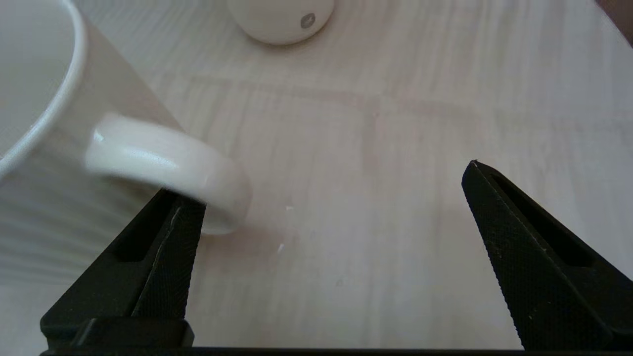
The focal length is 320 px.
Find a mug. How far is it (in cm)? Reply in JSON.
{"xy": [278, 21], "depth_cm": 18.1}
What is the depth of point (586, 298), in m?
0.064
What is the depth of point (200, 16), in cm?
21.8
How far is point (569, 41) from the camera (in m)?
0.185
